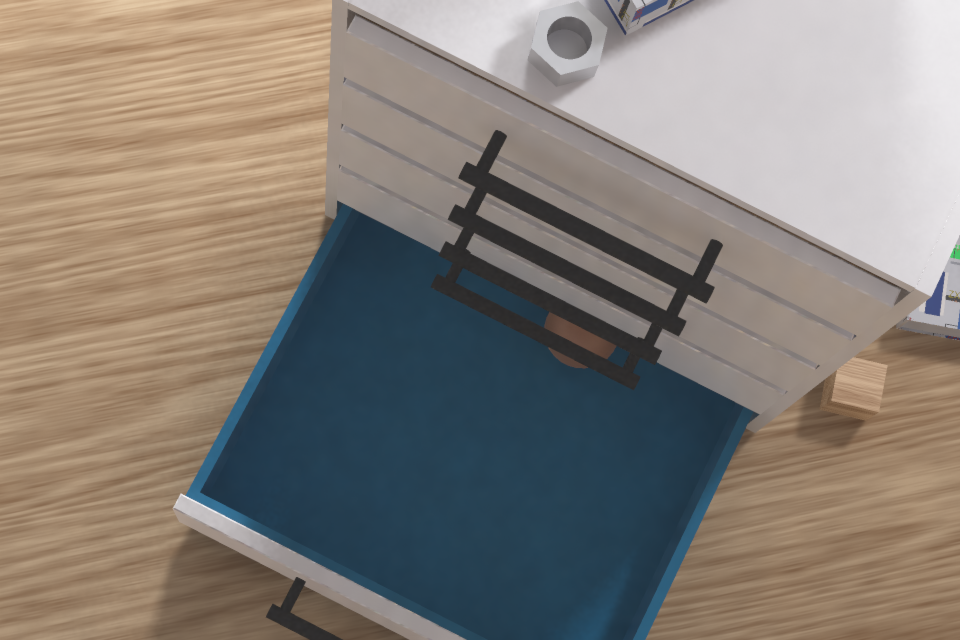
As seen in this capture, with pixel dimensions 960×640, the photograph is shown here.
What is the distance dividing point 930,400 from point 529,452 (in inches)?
12.55

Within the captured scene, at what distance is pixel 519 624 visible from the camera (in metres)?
1.541

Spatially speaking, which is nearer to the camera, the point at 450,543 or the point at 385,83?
the point at 385,83

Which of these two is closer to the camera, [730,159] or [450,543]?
[730,159]

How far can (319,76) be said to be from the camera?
1.633 m

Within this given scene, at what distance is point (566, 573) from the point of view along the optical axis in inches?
61.09

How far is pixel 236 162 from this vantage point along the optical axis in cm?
161.3

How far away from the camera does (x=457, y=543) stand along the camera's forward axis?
1.550 m

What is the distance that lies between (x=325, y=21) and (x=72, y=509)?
0.429m

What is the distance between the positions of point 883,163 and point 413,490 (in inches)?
20.65

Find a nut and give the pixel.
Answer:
(577, 24)

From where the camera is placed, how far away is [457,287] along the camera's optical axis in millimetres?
1456

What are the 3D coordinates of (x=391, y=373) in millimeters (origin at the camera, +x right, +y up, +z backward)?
(-67, -40, -1574)

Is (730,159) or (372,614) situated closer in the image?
(730,159)

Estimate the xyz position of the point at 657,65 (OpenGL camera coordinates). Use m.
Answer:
(0.100, 0.143, -1.167)

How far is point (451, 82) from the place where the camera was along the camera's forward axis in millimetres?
1167

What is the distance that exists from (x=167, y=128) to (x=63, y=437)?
0.831 ft

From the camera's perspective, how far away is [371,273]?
158.9cm
